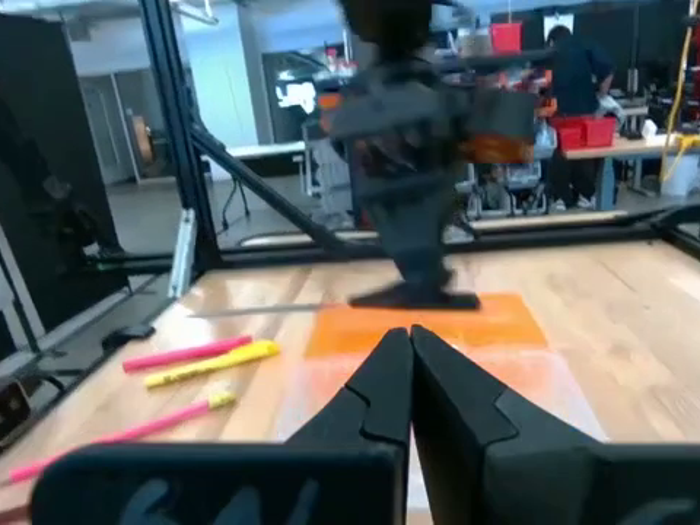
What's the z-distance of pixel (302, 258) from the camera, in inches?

30.9 in

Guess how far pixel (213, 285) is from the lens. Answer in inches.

29.2 in

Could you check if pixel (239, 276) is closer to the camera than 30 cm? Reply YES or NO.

NO

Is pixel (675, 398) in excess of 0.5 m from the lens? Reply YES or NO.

NO

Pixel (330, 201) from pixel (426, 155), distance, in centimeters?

284.3 cm

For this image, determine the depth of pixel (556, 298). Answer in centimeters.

55.6 cm

